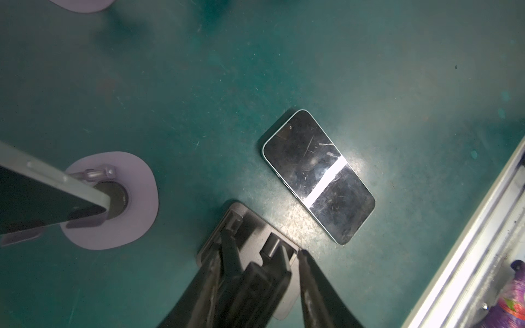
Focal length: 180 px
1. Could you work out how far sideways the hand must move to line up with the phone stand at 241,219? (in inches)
About 0.6 in to the left.
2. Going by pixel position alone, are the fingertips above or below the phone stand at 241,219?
The fingertips appear below the phone stand at 241,219 in the camera image.
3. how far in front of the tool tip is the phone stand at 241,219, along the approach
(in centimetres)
Estimated 7.6 cm.
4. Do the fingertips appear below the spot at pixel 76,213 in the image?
Yes.
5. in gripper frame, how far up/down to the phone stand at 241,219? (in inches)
It's 1.8 in down.
